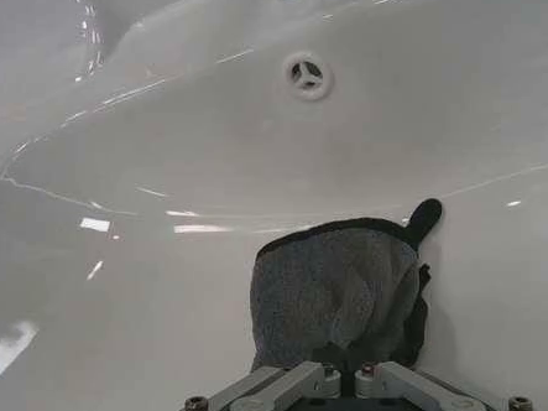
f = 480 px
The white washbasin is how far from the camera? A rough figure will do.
34 cm
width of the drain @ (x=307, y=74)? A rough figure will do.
3 cm
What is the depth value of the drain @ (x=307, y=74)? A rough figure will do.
27 cm
